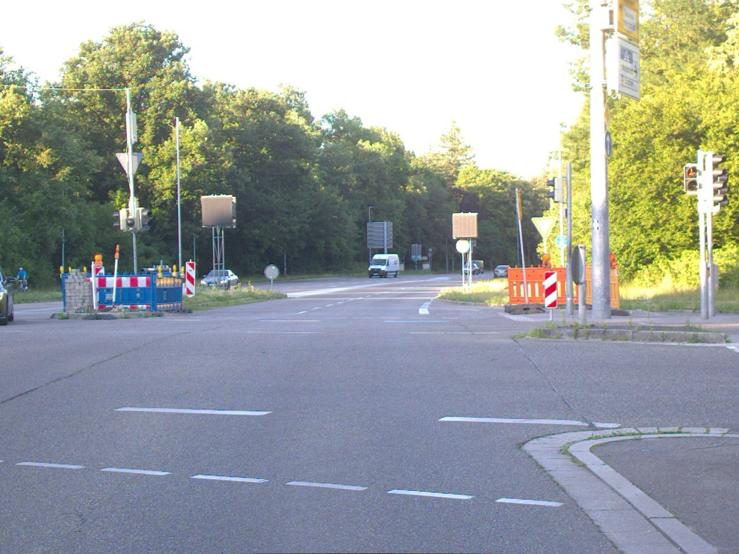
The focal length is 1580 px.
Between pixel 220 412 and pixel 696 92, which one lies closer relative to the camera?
pixel 220 412

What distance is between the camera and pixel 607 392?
614 inches

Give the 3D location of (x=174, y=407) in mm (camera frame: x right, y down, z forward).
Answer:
(-1818, 1210, 14719)

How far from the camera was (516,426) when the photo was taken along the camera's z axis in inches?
508

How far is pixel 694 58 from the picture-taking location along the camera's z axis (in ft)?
255

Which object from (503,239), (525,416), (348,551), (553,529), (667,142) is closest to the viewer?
(348,551)

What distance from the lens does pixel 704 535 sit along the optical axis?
8.34m

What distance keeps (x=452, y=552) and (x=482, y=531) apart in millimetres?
588

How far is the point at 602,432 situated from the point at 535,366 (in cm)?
585

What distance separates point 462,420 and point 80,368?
7.41 meters

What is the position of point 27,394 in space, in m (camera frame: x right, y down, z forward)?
(-3.49, 1.19, 16.14)

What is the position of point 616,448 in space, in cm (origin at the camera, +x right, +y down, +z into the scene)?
(182, 126, 1172)

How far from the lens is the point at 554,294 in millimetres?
33000

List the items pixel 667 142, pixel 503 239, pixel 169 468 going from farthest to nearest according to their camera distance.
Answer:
pixel 503 239 > pixel 667 142 > pixel 169 468

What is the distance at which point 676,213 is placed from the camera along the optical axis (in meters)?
59.7

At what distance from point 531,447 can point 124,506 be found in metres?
3.70

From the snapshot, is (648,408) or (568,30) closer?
(648,408)

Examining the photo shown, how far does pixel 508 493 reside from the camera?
9536 millimetres

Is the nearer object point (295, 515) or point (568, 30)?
point (295, 515)

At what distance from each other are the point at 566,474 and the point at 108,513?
317 cm

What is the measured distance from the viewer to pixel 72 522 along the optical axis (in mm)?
8624

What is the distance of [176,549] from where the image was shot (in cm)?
796

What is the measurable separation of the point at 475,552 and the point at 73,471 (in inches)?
144
